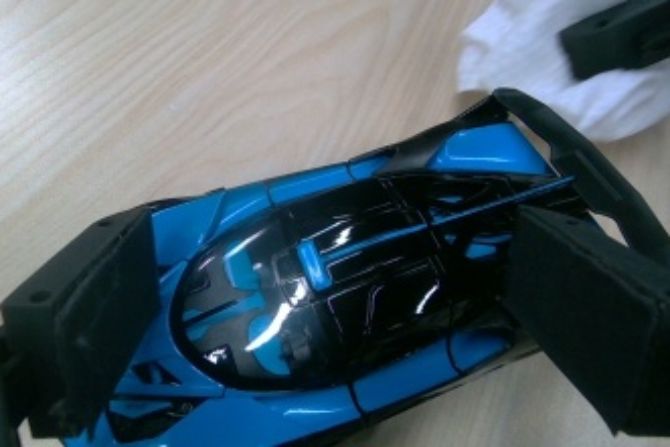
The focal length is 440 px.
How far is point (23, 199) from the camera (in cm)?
13.7
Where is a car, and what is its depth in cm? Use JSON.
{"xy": [332, 316], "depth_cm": 8.0}
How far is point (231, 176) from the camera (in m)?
0.147
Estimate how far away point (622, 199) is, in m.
0.099
